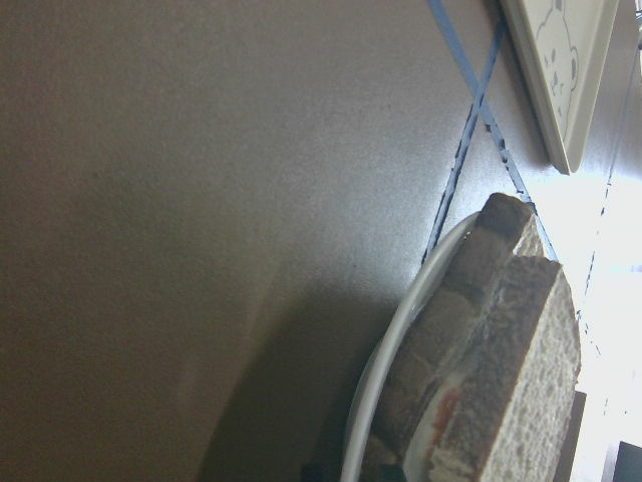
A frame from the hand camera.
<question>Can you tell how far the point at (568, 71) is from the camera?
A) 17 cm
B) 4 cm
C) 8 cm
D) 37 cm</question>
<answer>D) 37 cm</answer>
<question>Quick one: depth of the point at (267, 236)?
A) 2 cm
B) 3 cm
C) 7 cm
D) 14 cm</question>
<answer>D) 14 cm</answer>
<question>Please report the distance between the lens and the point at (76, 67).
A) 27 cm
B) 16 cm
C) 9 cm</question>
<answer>C) 9 cm</answer>
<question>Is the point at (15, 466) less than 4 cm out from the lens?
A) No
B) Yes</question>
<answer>A) No</answer>
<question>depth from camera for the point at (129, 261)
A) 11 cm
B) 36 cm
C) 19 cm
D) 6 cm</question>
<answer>A) 11 cm</answer>
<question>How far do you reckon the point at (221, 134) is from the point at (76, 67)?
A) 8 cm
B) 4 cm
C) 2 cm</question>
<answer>B) 4 cm</answer>
